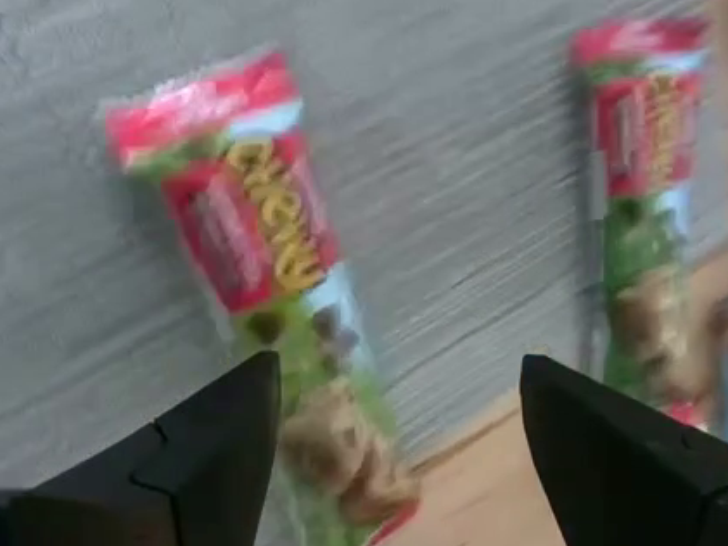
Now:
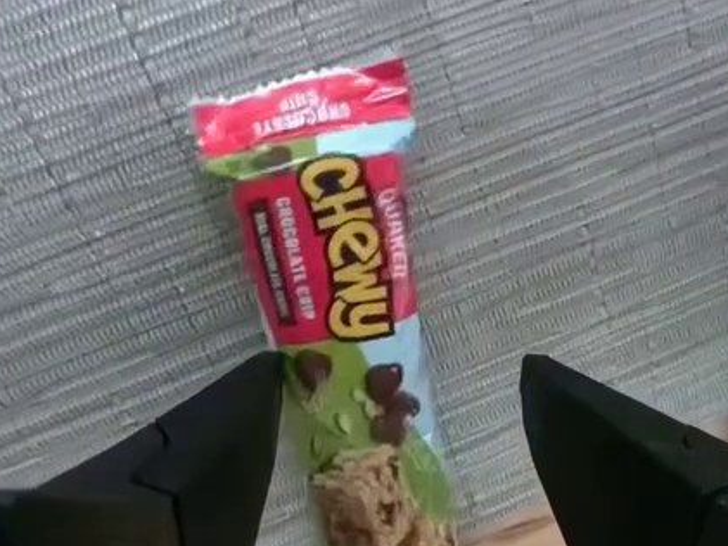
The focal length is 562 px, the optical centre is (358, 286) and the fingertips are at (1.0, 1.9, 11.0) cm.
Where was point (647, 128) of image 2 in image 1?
[484, 111]
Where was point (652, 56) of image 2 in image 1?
[480, 49]
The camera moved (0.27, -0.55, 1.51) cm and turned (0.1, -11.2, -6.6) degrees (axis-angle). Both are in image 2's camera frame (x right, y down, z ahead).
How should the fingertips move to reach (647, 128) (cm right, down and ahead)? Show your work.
In image 1: (484, 111)
Lens distortion: small
With the camera's turn undone = (484, 111) rotated by (-0.1, 11.2, 6.6) degrees = (627, 123)
Parallax in x = 627 - 647 = -20 px
Pixels from centre = 627 - 358 = 269 px
Depth = (focal length * move right - pixels from centre * move ahead) / parallax = (562 * 0.27 - 269 * 1.51) / (-20) = (151.74 - 406.19) / (-20) = -254.45 / (-20) = 12.7 cm
Right of the camera = (x - centre x) * depth / focal length = (647 - 358) * 12.7 / 562 = 6.5 cm
Down from the camera = (y - centre y) * depth / focal length = (128 - 286) * 12.7 / 562 = -3.6 cm
From the fingertips = (right, down, depth) - fingertips = (6.5, -3.6, 12.7) - (1.0, 1.9, 11.0) = (5.5, -5.5, 1.7) cm
If I closed now, would that point be between the fingertips? no
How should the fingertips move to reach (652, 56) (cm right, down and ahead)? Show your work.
In image 1: (480, 49)
Lens distortion: small, but the shift is too small to rely on once the turn is undone
Depth ~ 11.8 cm
Right of the camera = (x - centre x) * depth / focal length = (652 - 358) * 11.8 / 562 = 6.2 cm
Down from the camera = (y - centre y) * depth / focal length = (56 - 286) * 11.8 / 562 = -4.8 cm
From the fingertips = (right, down, depth) - fingertips = (6.2, -4.8, 11.8) - (1.0, 1.9, 11.0) = (5.2, -6.7, 0.8) cm
If I closed now, would that point be between the fingertips? no
